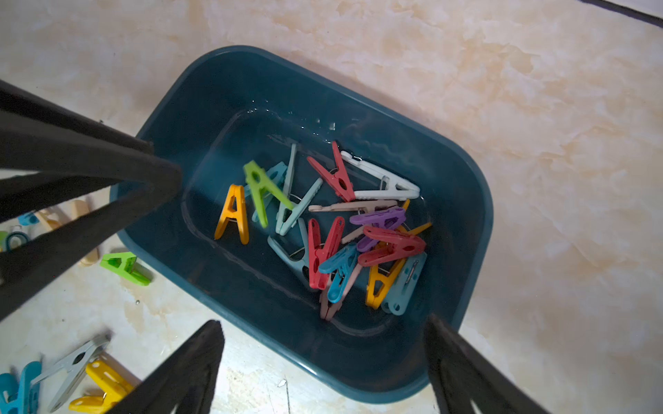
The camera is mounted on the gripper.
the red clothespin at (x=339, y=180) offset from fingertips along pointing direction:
138 millimeters
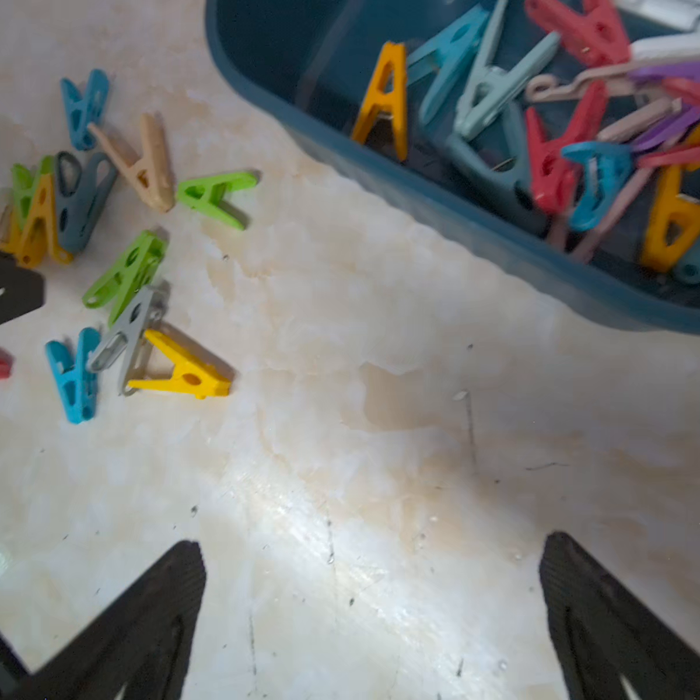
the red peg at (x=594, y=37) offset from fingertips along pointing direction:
153 millimeters
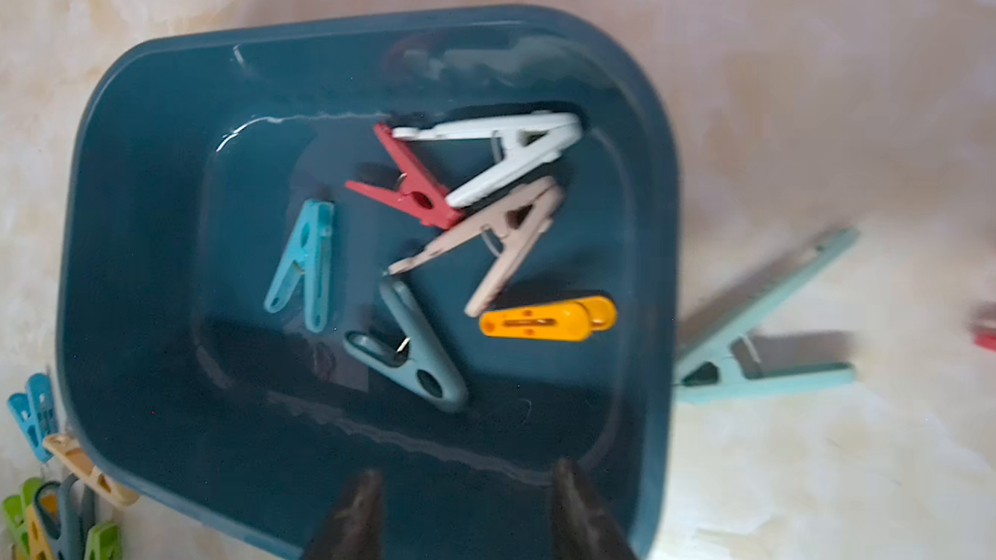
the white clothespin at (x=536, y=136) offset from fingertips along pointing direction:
129 millimeters
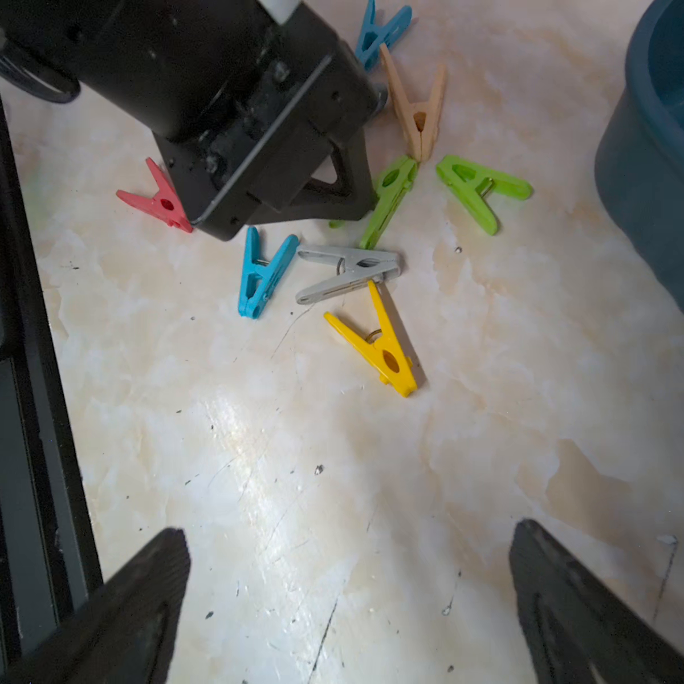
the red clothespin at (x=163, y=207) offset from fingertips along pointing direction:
178 millimeters
